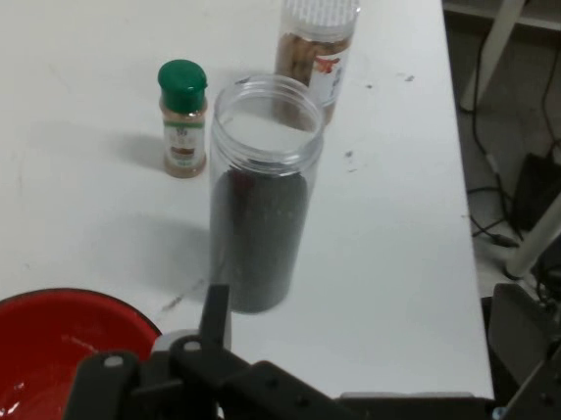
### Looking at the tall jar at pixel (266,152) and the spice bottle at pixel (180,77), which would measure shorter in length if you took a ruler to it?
spice bottle

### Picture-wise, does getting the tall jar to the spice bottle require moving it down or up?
up

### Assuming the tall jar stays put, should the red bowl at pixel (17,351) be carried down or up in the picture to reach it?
up

